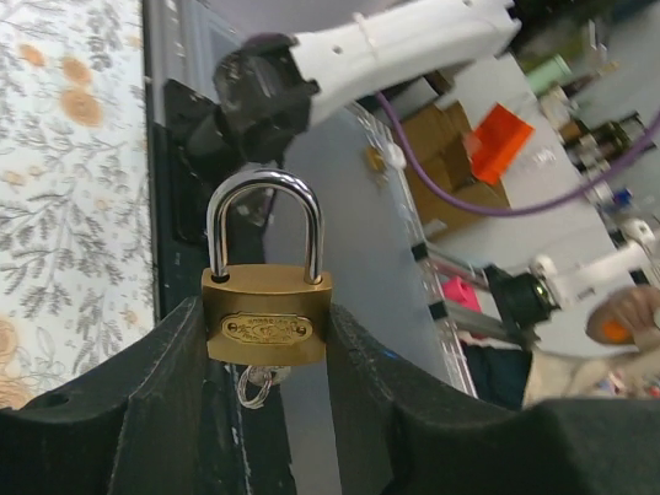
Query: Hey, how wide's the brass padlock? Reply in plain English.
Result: Probably around 31 mm.
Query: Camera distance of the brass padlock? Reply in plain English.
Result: The camera is 135 mm from the brass padlock.
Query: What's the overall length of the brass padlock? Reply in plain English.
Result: Around 56 mm, longest side.
